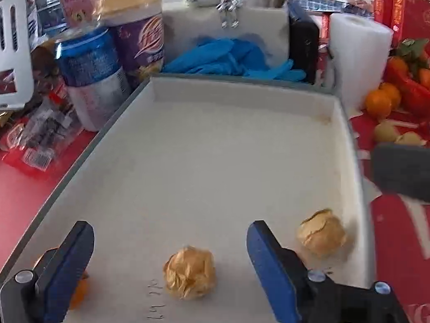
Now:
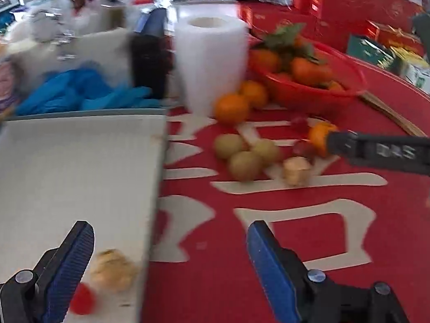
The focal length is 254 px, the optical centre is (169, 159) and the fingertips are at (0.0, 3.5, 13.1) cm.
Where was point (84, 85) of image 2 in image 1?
[246, 56]
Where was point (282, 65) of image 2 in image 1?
[410, 73]
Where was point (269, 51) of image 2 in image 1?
[400, 58]
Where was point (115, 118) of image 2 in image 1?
[286, 92]
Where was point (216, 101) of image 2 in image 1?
[366, 95]
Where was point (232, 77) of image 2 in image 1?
[377, 75]
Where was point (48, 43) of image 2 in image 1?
[205, 8]
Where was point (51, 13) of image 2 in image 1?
out of view
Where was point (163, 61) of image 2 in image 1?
[316, 49]
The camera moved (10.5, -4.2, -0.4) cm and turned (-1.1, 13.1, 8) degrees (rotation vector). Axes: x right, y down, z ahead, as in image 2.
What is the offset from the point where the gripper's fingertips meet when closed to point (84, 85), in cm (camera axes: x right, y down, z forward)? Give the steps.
Match in image 1: (246, 56)
Lens distortion: too large to triangulate
Depth by eye ~ 27.6 cm
Right of the camera ~ -10.0 cm
Down from the camera ~ -8.6 cm
Offset = (right, down, depth) - fingertips = (-10.0, -8.6, 27.6) - (0.0, 3.5, 13.1) = (-10.0, -12.1, 14.5) cm
Between the fingers? no
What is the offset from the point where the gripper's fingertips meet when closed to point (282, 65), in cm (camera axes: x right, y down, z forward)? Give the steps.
Match in image 1: (410, 73)
Lens distortion: too large to triangulate
Depth by eye ~ 26.2 cm
Right of the camera ~ 13.2 cm
Down from the camera ~ -11.0 cm
Offset = (right, down, depth) - fingertips = (13.2, -11.0, 26.2) - (0.0, 3.5, 13.1) = (13.2, -14.5, 13.1) cm
Between the fingers? no
